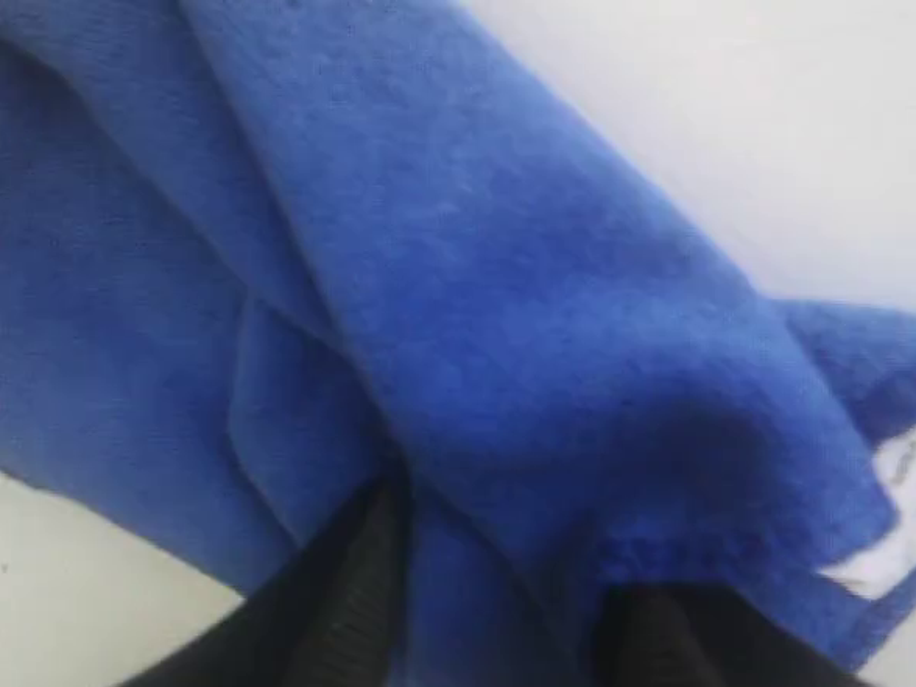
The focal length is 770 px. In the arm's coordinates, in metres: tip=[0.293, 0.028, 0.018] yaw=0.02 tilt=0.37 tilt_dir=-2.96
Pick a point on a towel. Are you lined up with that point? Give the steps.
Towel: at (513, 312)
Where the gripper would land: (492, 543)
Error right in the image ≈ 0.003 m
Error up in the image ≈ 0.040 m
Image right, in the arm's axes = (cos(yaw), sin(yaw)) = (cos(0.02), sin(0.02)) = (1.000, 0.020)
Image up, in the arm's axes = (-sin(yaw), cos(yaw)) = (-0.020, 1.000)
Move = error right · image right + error up · image up = 0.003 · (1.000, 0.020) + 0.040 · (-0.020, 1.000) = (0.002, 0.040) m
New position = tip + move = (0.293, 0.028) + (0.002, 0.040) = (0.295, 0.068) m
Distance to move = √(0.002² + 0.040²) = 0.040 m
Lined up (within 0.02 m)? 0.040 ≥ 0.02, so no
